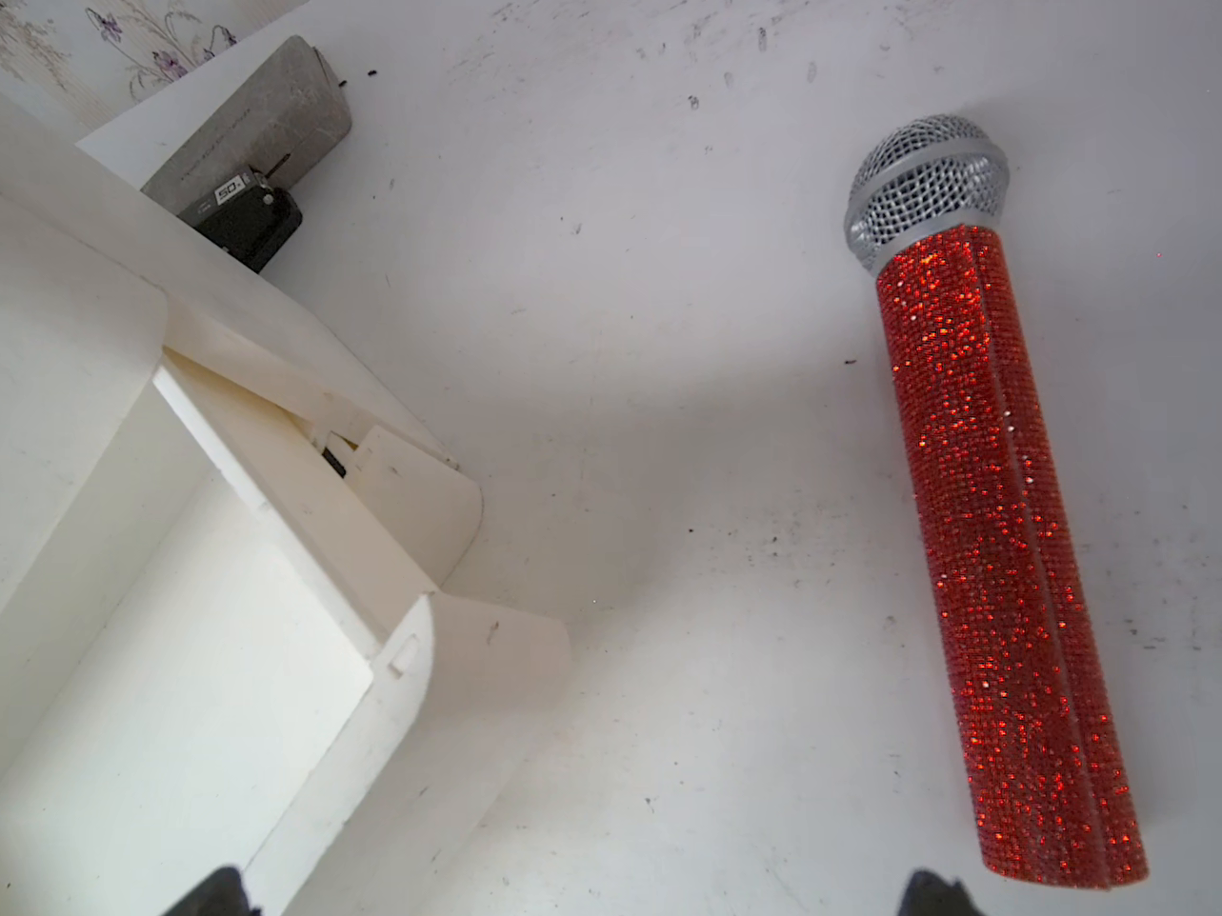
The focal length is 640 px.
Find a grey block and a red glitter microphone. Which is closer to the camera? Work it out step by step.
Grey block: pixel (281, 124), depth ≈ 40.3 cm
Red glitter microphone: pixel (1043, 763), depth ≈ 17.7 cm
Compare the depths: 17.7 < 40.3
Answer: red glitter microphone
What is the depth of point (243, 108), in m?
0.414
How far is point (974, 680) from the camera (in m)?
0.193
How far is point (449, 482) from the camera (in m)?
0.289
